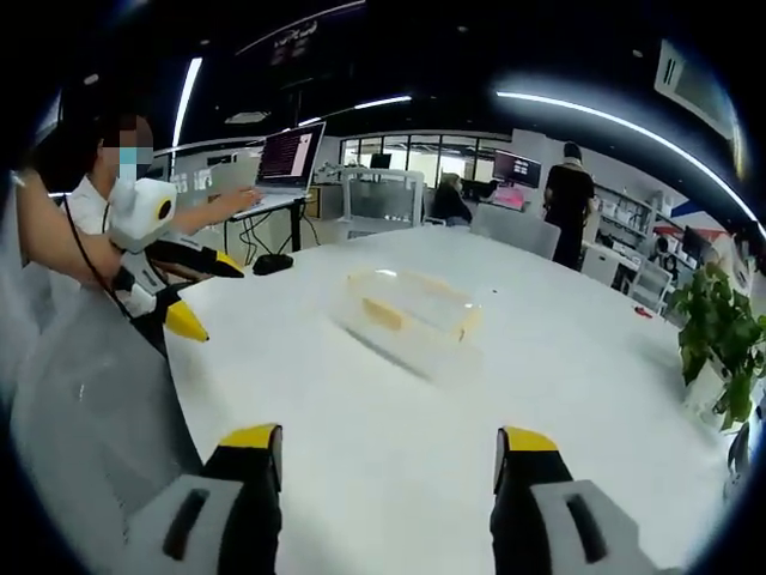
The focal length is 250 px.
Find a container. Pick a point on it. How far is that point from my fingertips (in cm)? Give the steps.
Where the fingertips would meet: pixel (405, 408), depth ~ 12.8 cm
Container: pixel (408, 316), depth ~ 27.7 cm
Ahead = object depth - fingertip depth = 27.7 - 12.8 = 14.9 cm
Right of the fingertips ~ 1.6 cm
Down from the fingertips ~ -4.3 cm
Straight-line distance = sqrt(ahead**2 + right**2 + down**2) = sqrt(14.9**2 + 1.6**2 + (-4.3)**2) = 15.6 cm
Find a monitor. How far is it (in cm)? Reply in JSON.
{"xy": [511, 168], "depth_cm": 222.2}
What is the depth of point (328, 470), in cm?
18.3
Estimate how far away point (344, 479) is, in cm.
17.7
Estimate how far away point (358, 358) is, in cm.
31.6
